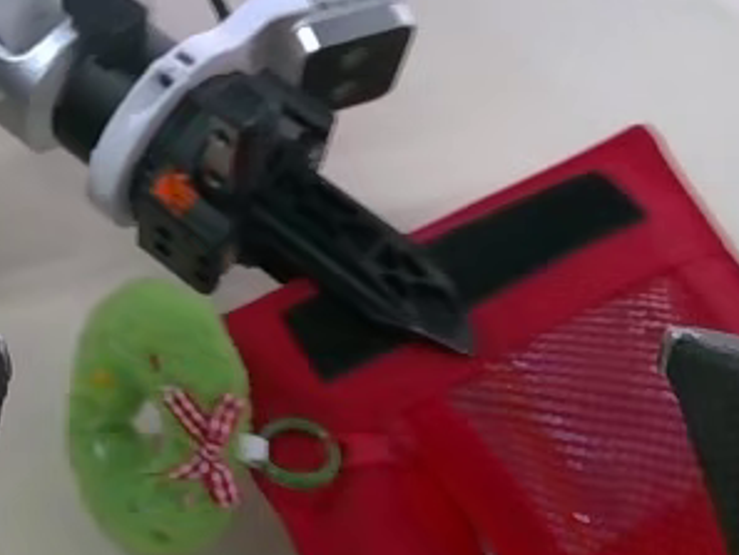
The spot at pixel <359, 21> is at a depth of 31 cm.
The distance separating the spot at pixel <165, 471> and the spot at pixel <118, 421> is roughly 2 cm.
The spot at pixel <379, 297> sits 28 cm from the camera.
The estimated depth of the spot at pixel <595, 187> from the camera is 33 cm.
